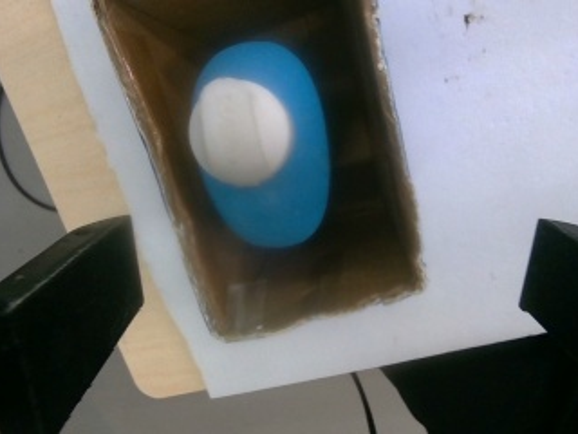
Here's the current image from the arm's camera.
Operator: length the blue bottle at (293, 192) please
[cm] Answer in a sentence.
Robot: A ruler laid along the blue bottle at (293, 192) would read about 8.1 cm.
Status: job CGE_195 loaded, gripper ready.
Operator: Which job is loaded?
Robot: CGE_195
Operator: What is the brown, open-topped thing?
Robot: It is a cardboard box.
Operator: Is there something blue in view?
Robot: Yes, there is.
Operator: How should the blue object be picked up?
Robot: Grip its sides and lift straight up.
